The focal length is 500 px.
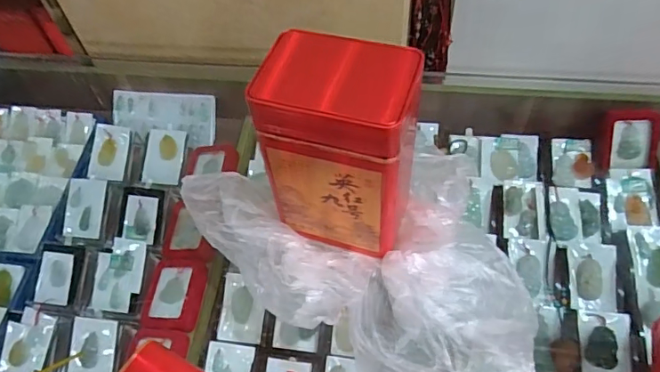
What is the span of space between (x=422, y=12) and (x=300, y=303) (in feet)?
2.353

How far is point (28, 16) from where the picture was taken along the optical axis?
1.110m

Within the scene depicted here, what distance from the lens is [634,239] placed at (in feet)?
1.983

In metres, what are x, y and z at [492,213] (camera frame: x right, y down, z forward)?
(0.212, 0.035, 0.649)

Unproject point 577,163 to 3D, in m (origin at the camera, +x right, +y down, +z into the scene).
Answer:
(0.333, -0.030, 0.668)

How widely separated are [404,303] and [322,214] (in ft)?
0.382

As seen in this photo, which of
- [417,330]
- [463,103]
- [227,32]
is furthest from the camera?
[227,32]

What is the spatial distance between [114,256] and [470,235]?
42.9 centimetres

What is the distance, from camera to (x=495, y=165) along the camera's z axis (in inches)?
26.63

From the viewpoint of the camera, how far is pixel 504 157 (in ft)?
2.215

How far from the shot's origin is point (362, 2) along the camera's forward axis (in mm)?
833

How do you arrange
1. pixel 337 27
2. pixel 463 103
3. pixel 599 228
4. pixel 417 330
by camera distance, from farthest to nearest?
pixel 337 27 → pixel 463 103 → pixel 599 228 → pixel 417 330

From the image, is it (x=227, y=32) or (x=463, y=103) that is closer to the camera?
(x=463, y=103)

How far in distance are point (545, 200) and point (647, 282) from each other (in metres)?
0.144

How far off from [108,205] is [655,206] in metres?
0.710

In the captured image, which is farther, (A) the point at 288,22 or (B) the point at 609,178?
(A) the point at 288,22

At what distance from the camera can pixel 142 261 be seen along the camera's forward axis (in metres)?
0.621

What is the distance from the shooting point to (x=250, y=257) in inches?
19.78

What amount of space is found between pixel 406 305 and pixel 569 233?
26.6cm

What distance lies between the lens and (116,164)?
0.719m

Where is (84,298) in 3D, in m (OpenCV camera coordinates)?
(-0.308, 0.142, 0.625)

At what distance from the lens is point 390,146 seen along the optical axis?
38.2cm
